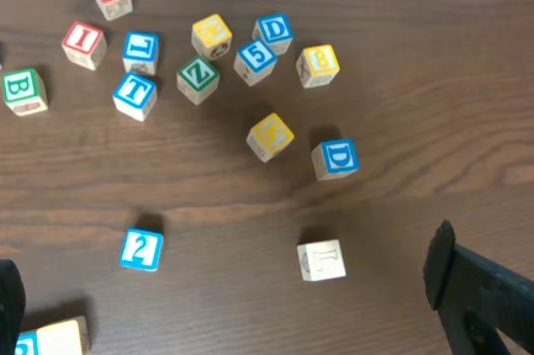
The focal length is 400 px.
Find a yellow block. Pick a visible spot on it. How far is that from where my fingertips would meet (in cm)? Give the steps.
Where the fingertips would meet: at (216, 289), depth ≈ 9.5 cm
Yellow block: at (274, 136), depth ≈ 36.6 cm
Forward = object depth - fingertip depth = 36.6 - 9.5 = 27.1 cm
Right of the fingertips ≈ 5.3 cm
Down from the fingertips ≈ -4.0 cm
Total distance = √(forward² + right² + down²) = √(27.1² + 5.3² + (-4.0)²) = 27.9 cm
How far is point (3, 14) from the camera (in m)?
0.413
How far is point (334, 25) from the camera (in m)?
0.448
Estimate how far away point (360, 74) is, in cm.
43.1
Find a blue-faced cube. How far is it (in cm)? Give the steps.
Pixel: (137, 90)
Edge pixels: (117, 86), (153, 105)
Size in pixels = √((153 - 117)² + (105 - 86)²) = 41 px
True size ≈ 3.7 cm
Distance from the camera = focal length × true size / size in pixels = 400 × 3.7 / 41 = 36.1 cm
